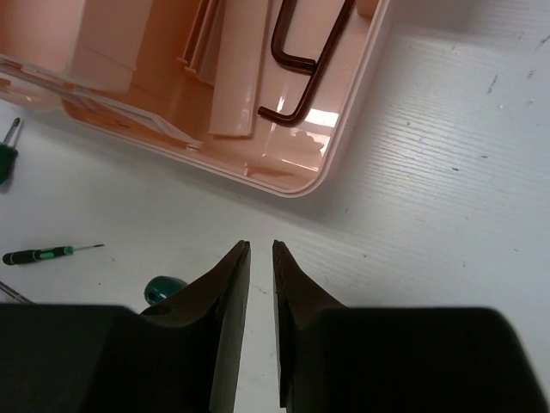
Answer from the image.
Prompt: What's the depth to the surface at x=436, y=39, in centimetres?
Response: About 26.7 cm from the camera.

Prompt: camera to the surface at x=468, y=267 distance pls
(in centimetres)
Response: Looks like 25.8 cm.

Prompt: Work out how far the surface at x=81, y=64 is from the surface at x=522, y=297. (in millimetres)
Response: Roughly 327 mm in a straight line.

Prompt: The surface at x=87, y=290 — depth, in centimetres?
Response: The camera is 38.9 cm from the surface at x=87, y=290.

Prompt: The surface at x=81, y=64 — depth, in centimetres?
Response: Estimated at 17.8 cm.

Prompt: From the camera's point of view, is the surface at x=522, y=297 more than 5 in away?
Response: yep

